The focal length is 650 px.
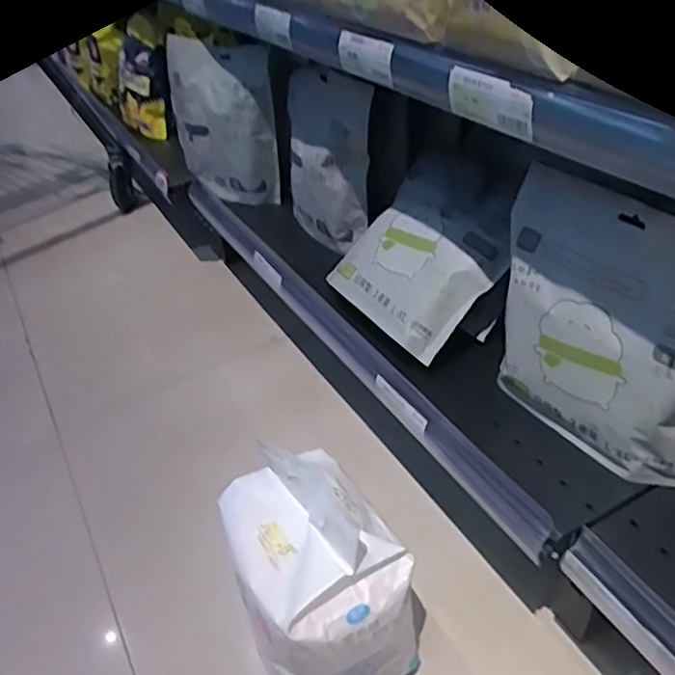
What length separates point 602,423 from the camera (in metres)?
0.57

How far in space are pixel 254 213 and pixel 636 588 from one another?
772mm

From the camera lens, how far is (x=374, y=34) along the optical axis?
61.2 cm

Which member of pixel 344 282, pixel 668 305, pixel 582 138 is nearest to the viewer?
pixel 582 138

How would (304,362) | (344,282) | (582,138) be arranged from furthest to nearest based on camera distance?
(304,362) > (344,282) > (582,138)

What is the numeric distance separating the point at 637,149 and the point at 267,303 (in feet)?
2.41

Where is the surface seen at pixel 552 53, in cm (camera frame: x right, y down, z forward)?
(14.7, -19.4, 44.7)

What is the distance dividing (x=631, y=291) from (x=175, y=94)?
2.865ft

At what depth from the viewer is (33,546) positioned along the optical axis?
42.90 inches

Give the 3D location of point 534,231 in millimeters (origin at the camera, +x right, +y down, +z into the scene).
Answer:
(179, -96, 593)

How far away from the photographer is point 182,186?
1197mm

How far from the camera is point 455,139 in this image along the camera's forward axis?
33.05 inches

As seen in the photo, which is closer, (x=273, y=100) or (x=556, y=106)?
(x=556, y=106)

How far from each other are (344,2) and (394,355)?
361mm

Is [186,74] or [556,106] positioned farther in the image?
[186,74]

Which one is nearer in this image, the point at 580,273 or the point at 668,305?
the point at 668,305

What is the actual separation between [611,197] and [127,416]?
67.5cm

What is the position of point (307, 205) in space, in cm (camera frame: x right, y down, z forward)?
(-4.4, -19.2, 95.5)

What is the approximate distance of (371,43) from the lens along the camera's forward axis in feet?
2.02

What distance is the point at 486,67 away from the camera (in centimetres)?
50.0

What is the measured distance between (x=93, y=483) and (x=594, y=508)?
0.69 m

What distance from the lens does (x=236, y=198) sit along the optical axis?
1071 mm

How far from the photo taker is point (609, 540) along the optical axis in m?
0.53
